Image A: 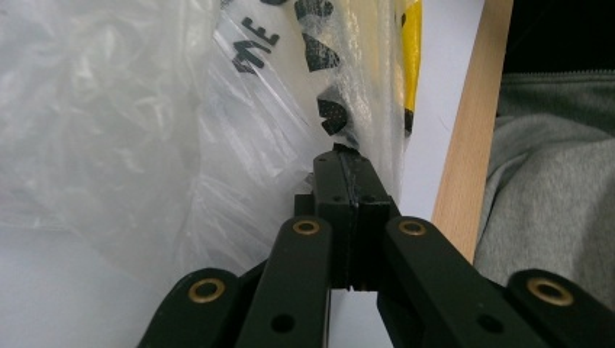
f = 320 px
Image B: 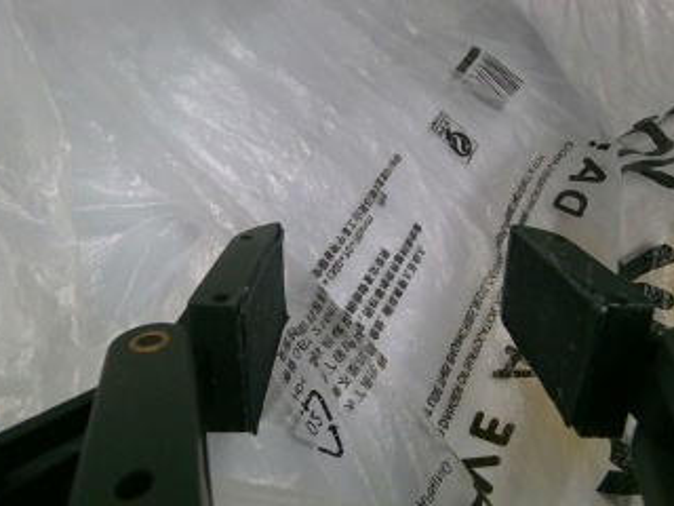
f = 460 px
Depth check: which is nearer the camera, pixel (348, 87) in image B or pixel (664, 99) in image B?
Pixel (348, 87) in image B.
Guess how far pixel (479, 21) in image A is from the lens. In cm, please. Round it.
20 cm.
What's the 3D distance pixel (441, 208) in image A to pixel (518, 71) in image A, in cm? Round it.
35 cm.
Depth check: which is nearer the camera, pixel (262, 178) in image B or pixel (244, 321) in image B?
Pixel (244, 321) in image B.
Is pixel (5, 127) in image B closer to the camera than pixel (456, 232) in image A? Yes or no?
Yes.
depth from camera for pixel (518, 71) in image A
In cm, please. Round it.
39 cm.
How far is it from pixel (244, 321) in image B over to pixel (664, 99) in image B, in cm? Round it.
22 cm.
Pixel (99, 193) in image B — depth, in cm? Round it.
12 cm.
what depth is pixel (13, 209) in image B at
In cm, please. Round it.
11 cm.
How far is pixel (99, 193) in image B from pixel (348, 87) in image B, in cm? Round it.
9 cm.
